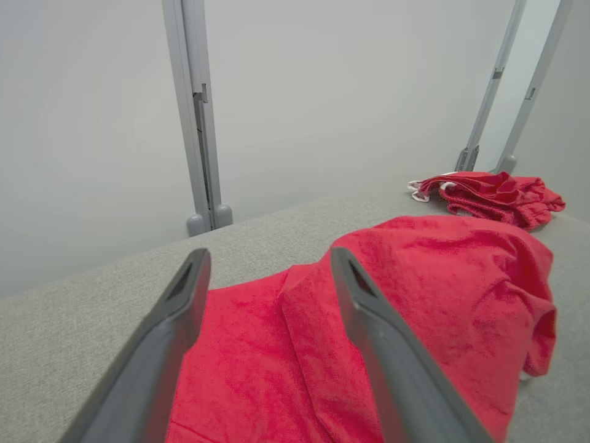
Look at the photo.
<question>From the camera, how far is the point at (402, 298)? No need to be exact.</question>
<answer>I'd say 7 in.</answer>
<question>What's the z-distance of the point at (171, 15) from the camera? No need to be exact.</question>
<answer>I'd say 19 in.</answer>
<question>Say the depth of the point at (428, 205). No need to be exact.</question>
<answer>Approximately 18 in.</answer>
